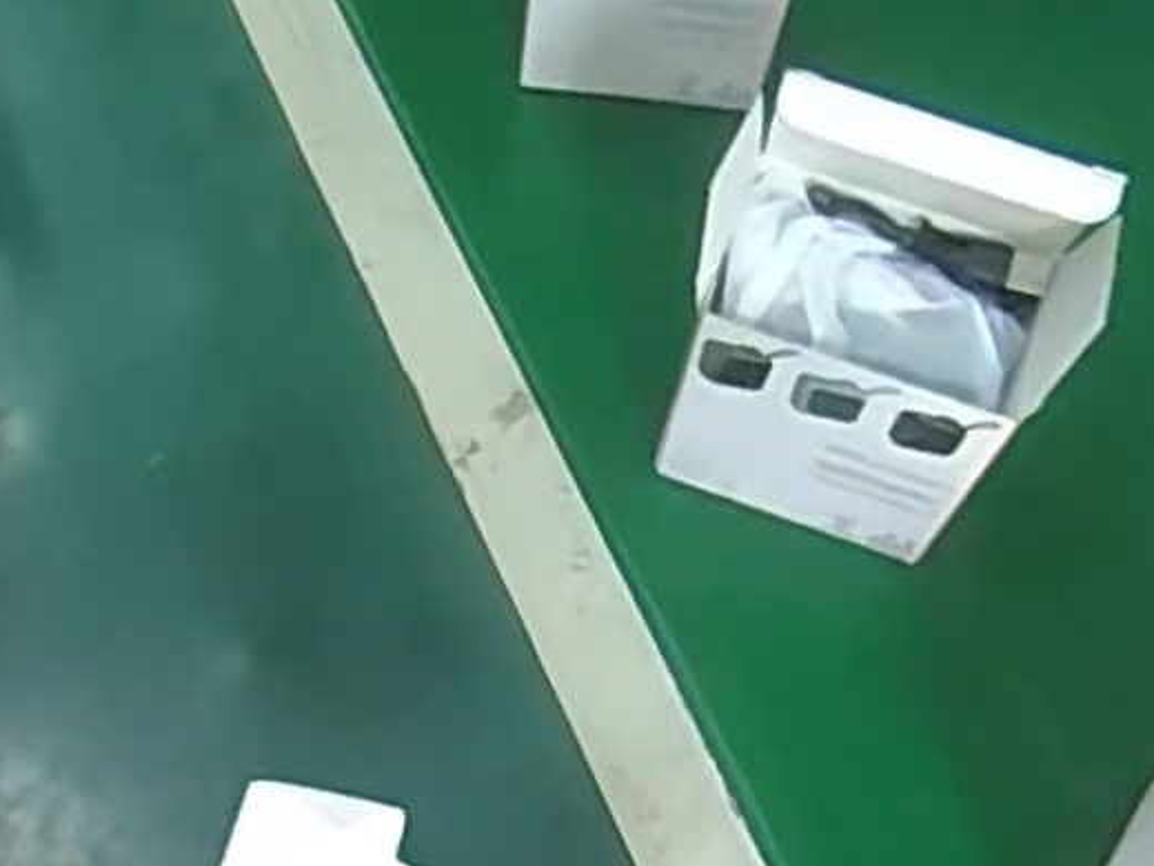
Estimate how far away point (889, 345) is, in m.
0.444
